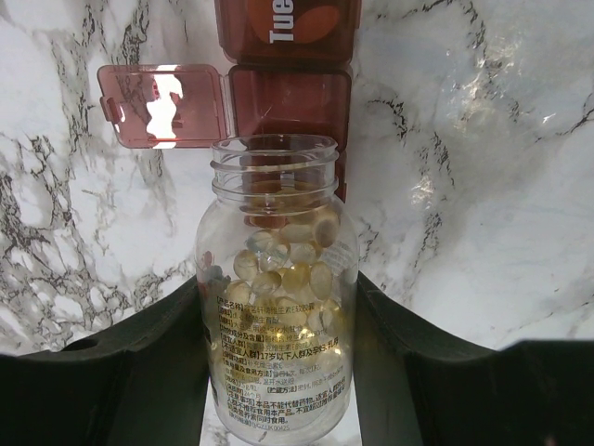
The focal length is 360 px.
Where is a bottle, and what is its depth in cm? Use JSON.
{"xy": [277, 251], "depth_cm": 9.6}
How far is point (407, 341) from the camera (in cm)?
7.3
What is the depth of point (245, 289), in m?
0.096
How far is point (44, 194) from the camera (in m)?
0.191
